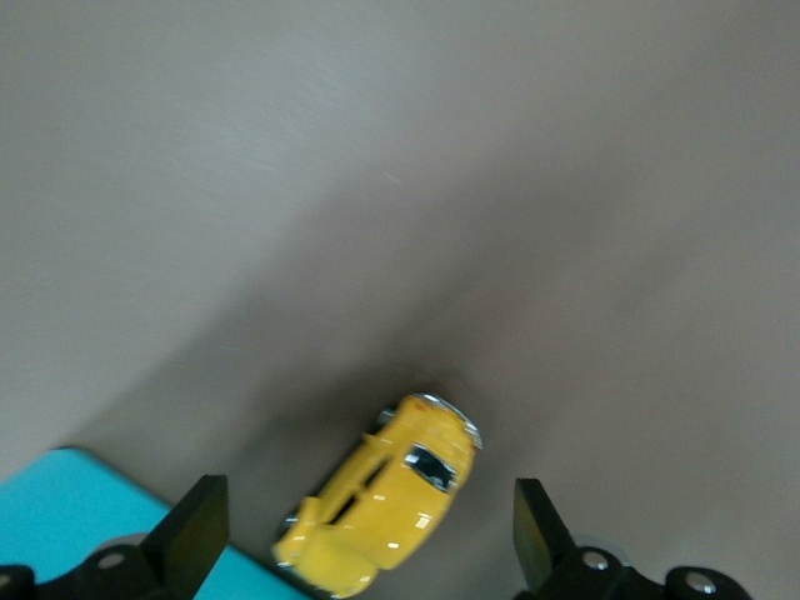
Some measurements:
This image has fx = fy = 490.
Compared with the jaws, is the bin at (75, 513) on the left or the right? Left
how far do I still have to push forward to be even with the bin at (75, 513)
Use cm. About 1.9 cm
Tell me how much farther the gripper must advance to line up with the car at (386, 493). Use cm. About 4.3 cm
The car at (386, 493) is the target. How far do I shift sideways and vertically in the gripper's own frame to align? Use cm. 0.3 cm to the right / 2.3 cm down
